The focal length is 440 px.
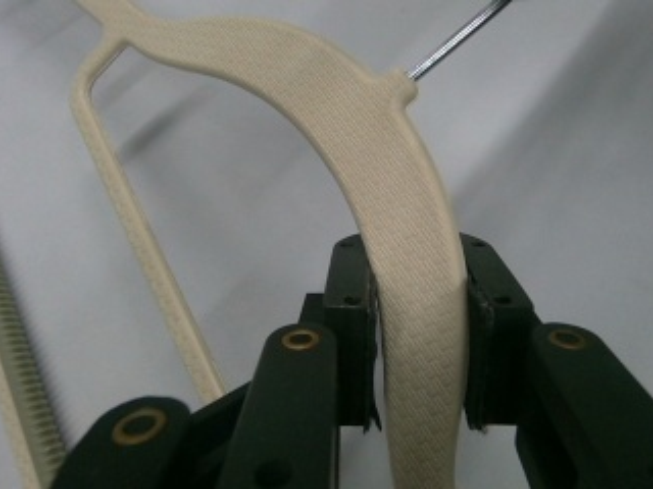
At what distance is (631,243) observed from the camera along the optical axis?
13.1 centimetres

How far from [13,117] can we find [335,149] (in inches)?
5.57

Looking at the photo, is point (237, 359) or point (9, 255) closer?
point (237, 359)

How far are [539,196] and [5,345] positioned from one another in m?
0.165

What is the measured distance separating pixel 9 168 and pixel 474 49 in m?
0.170

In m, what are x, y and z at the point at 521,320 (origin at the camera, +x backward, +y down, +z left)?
(-0.065, 0.012, -0.030)

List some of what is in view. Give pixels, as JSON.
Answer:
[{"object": "hanger", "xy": [380, 174]}, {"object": "thin metal wire", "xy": [456, 37]}]

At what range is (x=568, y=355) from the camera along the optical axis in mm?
58

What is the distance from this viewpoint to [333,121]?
8.1 cm

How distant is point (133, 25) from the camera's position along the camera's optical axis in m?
0.107

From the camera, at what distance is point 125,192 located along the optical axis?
0.146 metres

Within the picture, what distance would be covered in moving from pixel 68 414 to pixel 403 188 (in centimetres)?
10.0

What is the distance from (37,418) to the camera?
0.357ft

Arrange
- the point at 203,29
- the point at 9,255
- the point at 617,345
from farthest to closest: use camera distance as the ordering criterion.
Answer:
1. the point at 9,255
2. the point at 617,345
3. the point at 203,29

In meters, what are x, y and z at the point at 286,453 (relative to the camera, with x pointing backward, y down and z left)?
(-0.048, 0.022, 0.004)

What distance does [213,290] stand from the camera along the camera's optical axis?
0.440ft

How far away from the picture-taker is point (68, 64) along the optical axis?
17.2cm

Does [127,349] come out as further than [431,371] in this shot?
Yes
